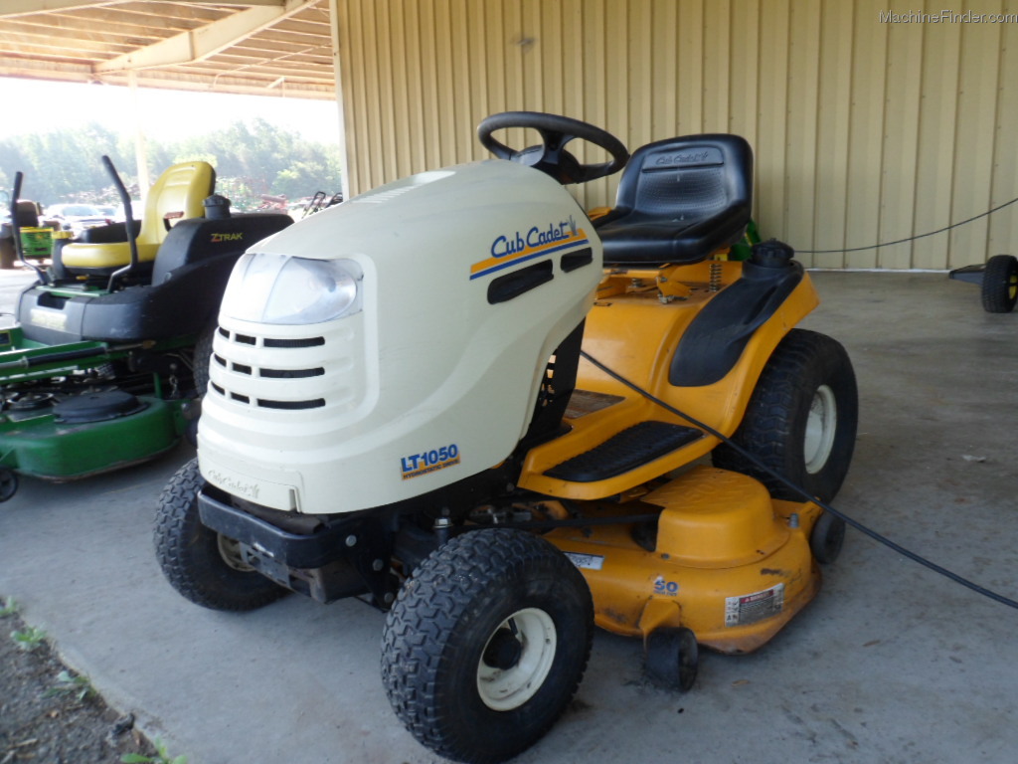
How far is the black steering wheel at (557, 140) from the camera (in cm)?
186.5
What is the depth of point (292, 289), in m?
1.303
